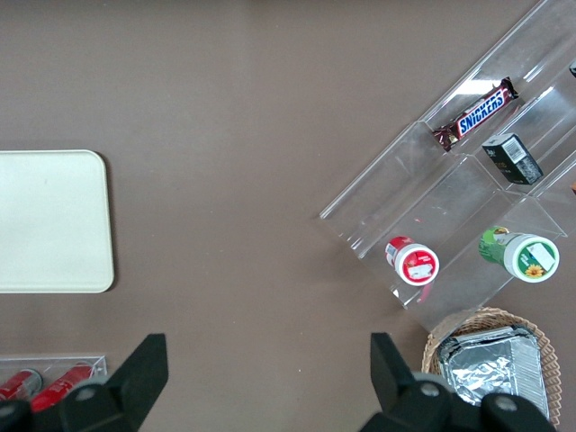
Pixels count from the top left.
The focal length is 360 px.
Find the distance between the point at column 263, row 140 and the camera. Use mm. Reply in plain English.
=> The point at column 263, row 140 sits about 608 mm away.
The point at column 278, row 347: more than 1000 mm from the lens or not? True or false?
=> false
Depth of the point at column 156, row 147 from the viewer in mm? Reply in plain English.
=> 616 mm from the camera.
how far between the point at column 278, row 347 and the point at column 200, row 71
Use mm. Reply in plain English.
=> About 503 mm, straight-line.
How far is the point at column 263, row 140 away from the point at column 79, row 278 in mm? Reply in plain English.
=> That's roughly 417 mm.
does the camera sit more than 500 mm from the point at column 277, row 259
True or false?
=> true
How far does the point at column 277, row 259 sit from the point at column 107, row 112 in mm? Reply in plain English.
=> It comes to 385 mm.
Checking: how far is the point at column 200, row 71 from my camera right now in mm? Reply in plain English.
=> Roughly 595 mm from the viewpoint.
